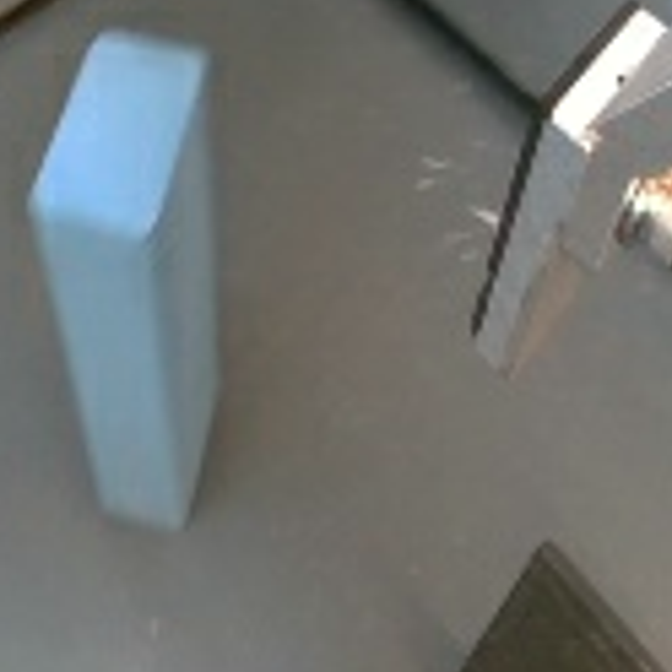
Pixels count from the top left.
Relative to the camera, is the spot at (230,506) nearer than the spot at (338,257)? yes
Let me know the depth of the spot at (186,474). approximately 23.3 cm
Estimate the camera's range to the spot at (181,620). approximately 23.1 cm
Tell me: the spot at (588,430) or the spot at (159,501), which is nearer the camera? the spot at (159,501)
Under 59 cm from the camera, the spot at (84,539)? yes
